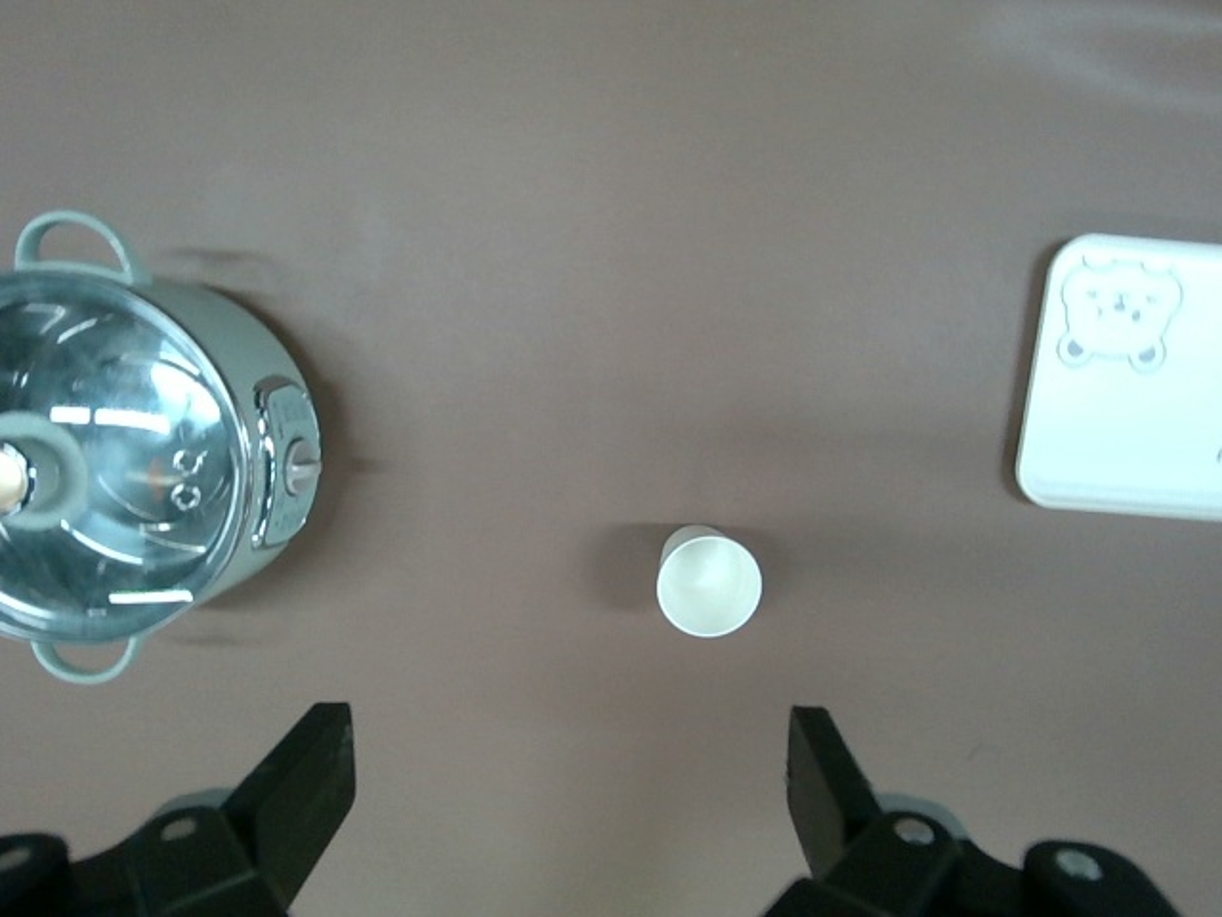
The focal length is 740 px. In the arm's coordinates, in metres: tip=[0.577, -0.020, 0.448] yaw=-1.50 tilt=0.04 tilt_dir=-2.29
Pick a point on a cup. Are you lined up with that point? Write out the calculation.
Cup: pixel (711, 583)
Spot straight below the gripper: (587, 477)
Gap right in the picture ≈ 0.090 m
Gap up in the picture ≈ -0.072 m
Picture right, in the arm's axes = (cos(yaw), sin(yaw)) = (cos(-1.50), sin(-1.50)) = (0.071, -0.997)
Picture up, in the arm's axes = (-sin(yaw), cos(yaw)) = (0.997, 0.071)
Move = gap right × picture right + gap up × picture up = 0.090 × (0.071, -0.997) + (-0.072) × (0.997, 0.071) = (-0.065, -0.095) m
Goal = tip + move = (0.577, -0.020) + (-0.065, -0.095) = (0.512, -0.115) m
Length of the move = √((-0.065)² + (-0.095)²) = 0.115 m
Lined up (within 0.02 m)? 0.115 ≥ 0.02, so no
